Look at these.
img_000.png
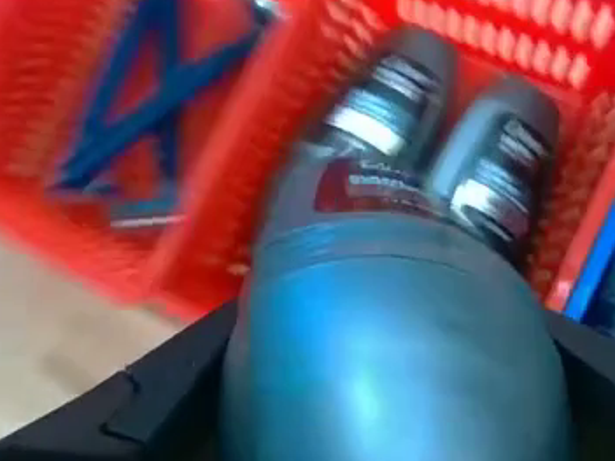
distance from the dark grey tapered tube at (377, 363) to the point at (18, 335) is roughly 9.3 inches
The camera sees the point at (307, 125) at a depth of 8.1 inches.
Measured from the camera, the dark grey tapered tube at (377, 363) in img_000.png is 2.6 inches away.
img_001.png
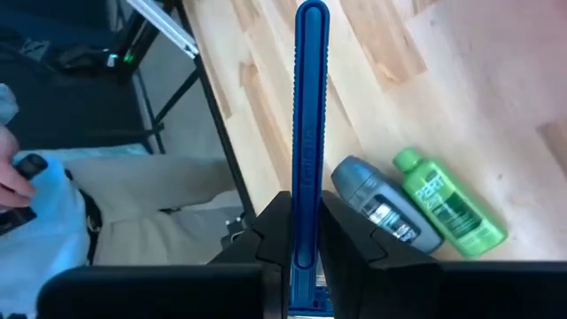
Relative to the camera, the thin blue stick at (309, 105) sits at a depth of 3.2 inches.
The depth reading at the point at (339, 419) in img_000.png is 2.5 inches.
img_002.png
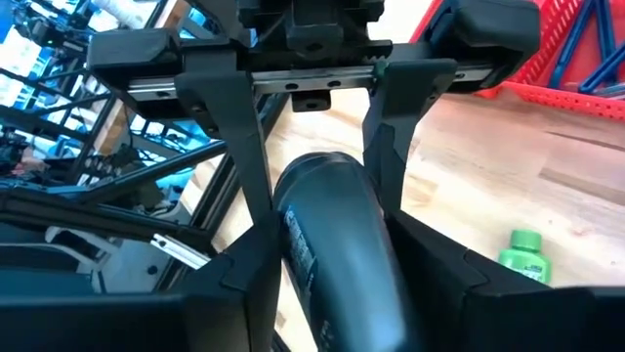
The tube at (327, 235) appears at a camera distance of 3.1 inches.
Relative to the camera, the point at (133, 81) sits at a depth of 5.3 inches.
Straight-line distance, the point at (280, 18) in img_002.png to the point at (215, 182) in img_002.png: 19.3 inches.
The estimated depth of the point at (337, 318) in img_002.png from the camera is 2.7 inches.
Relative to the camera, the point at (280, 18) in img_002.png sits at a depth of 4.7 inches.
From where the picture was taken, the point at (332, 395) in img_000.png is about 2.6 inches away.
